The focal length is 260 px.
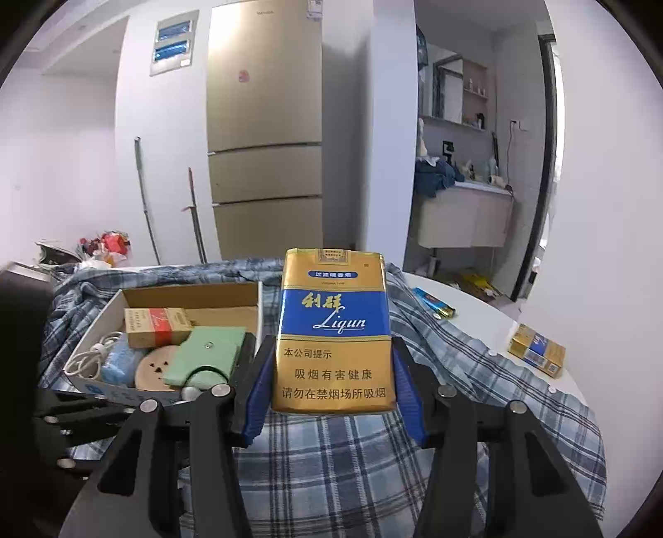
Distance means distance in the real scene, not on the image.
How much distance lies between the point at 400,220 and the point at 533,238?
1.100 metres

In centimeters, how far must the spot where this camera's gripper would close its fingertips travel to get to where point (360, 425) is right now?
12.2

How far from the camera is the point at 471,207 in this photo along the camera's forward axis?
133.8 cm

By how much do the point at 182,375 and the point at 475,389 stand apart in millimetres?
299

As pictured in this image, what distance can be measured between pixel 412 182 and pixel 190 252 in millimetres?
1546

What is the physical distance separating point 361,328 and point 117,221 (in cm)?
342.6

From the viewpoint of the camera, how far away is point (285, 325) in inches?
4.30

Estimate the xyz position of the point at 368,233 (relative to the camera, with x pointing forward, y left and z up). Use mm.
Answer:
(1350, -201, 230)

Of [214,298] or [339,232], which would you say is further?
[339,232]

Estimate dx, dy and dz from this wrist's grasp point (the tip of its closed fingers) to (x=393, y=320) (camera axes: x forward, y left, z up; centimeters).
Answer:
(15.8, -7.2, -1.4)

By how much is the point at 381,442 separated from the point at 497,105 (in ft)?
7.703

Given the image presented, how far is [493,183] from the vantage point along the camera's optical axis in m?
1.470

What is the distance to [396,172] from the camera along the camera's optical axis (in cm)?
120.4

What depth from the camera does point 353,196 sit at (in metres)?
1.534

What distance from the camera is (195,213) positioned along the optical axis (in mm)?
1251

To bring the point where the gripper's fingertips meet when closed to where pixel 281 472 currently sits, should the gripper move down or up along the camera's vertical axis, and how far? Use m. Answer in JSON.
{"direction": "down", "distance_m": 0.119}

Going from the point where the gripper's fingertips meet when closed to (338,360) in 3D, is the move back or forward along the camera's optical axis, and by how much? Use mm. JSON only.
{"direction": "back", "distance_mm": 28}

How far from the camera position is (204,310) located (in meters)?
0.338

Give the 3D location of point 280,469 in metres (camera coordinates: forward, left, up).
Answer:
(0.158, 0.040, -0.155)

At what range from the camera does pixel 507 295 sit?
1708 millimetres

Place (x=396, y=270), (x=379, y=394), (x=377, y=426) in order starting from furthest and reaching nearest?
(x=396, y=270)
(x=377, y=426)
(x=379, y=394)

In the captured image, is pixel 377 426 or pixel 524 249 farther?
pixel 524 249

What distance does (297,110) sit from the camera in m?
0.940

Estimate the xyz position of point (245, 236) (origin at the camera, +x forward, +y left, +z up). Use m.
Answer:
(1.181, 0.412, 0.196)

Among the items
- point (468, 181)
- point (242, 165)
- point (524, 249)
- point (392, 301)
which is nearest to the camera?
point (392, 301)

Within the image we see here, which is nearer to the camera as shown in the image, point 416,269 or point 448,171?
point 448,171

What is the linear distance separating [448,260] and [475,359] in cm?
194.8
